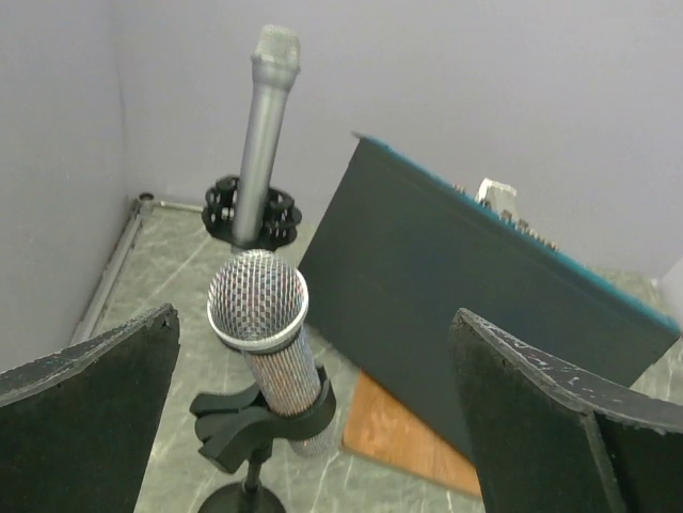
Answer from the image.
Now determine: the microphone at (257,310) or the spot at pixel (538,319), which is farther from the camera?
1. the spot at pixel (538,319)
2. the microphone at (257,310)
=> 1
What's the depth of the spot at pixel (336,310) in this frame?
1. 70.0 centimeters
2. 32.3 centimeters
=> 1
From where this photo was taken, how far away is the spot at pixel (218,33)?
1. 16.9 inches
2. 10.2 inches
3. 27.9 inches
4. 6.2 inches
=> 3
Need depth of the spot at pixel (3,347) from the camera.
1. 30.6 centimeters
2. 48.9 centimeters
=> 2
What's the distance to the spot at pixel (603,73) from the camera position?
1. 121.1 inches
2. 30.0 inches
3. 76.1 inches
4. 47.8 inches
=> 2
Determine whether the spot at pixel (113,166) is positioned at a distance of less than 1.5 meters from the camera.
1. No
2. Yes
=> 2
